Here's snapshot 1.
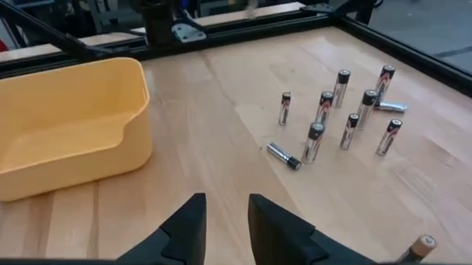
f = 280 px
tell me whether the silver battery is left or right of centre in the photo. Right
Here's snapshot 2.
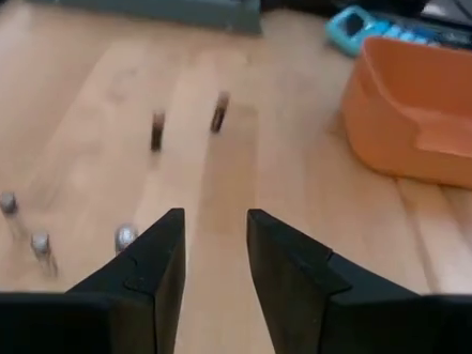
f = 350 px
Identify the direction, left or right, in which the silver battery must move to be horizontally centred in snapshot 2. Right
